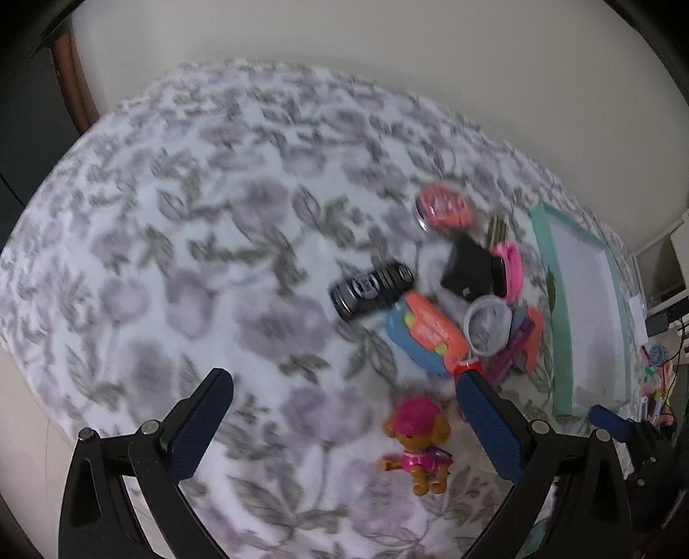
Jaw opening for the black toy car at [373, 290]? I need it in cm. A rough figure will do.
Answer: 3 cm
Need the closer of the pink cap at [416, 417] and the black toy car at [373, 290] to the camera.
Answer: the pink cap
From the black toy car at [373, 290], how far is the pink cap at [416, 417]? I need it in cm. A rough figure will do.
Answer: 9 cm
